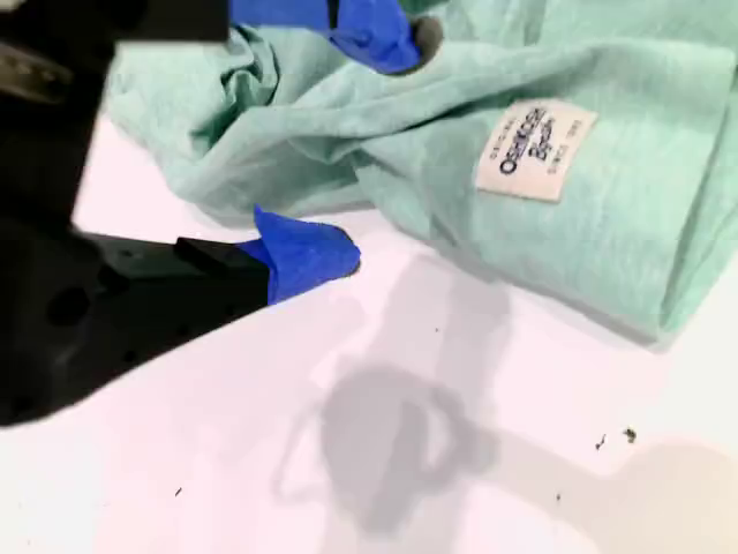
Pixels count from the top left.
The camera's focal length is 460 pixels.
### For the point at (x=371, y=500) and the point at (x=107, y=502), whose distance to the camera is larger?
The point at (x=107, y=502)

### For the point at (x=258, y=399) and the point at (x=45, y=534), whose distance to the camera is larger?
The point at (x=45, y=534)

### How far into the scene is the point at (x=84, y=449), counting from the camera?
9.3 in

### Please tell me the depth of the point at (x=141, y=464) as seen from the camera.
8.5 in

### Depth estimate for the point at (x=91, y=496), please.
9.0 in

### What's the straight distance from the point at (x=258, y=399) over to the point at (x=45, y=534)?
6.2 in

